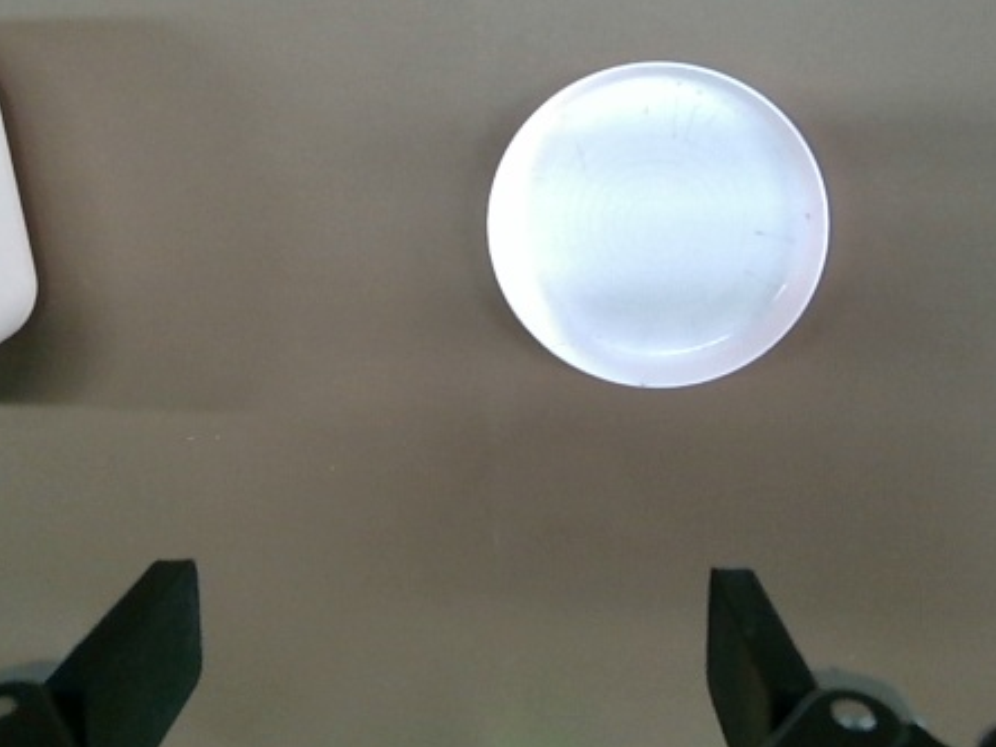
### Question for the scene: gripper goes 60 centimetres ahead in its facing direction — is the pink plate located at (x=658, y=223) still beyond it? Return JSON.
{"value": false}

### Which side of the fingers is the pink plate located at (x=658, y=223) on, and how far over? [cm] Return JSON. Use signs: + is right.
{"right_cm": 9.2}

